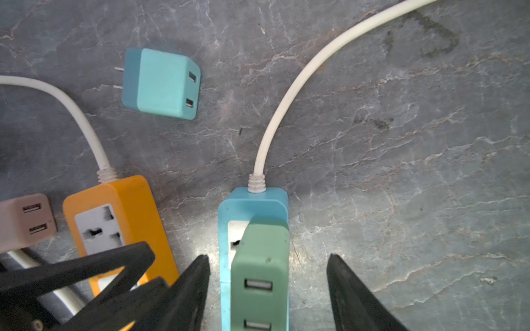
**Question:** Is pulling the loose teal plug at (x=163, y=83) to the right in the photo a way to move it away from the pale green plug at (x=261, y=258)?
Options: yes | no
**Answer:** no

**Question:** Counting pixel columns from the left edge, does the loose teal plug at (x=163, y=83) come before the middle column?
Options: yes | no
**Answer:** yes

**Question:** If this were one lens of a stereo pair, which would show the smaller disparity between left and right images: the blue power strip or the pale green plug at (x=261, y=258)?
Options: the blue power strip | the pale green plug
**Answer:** the blue power strip

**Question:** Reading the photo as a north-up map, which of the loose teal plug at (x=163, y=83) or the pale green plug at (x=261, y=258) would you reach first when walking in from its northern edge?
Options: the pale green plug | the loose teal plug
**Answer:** the loose teal plug

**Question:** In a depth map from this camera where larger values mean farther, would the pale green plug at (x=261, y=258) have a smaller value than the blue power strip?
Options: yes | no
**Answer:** yes

